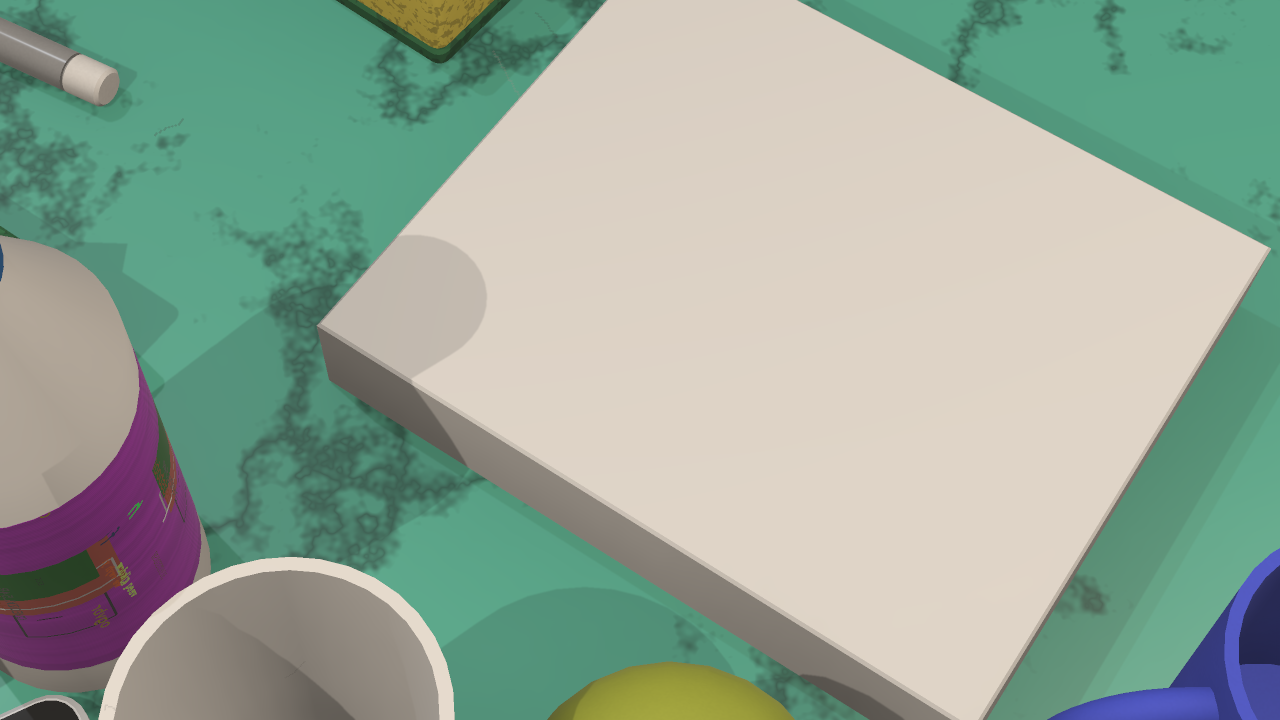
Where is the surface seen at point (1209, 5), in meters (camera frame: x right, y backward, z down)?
(0.174, -0.604, -0.108)

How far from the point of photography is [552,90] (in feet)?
1.786

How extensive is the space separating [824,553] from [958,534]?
0.109 feet

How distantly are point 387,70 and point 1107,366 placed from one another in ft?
0.743

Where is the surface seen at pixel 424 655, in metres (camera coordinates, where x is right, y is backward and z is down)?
(-0.044, -0.402, 0.060)

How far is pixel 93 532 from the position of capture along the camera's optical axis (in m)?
0.425

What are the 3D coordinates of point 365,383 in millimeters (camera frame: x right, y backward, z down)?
(-72, -517, 6)

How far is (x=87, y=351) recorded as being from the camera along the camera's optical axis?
39.9 cm

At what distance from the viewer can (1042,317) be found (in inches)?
20.14

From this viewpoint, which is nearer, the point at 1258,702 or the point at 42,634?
the point at 42,634

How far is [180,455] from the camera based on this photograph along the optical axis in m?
0.519

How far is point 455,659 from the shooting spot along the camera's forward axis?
493mm

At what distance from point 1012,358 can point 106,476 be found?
227mm

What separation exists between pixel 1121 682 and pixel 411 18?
0.271 metres

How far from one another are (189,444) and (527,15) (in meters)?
0.169

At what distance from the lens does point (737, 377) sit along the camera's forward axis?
50.1 cm

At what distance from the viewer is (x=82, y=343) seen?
1.307 feet

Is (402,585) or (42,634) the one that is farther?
(402,585)

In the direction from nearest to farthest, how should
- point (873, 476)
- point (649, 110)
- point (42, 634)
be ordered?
point (42, 634) → point (873, 476) → point (649, 110)

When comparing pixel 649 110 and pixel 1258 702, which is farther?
pixel 649 110

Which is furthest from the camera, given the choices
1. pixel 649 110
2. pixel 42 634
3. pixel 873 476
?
pixel 649 110

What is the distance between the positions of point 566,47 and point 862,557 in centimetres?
17.1

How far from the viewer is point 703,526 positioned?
0.480 meters
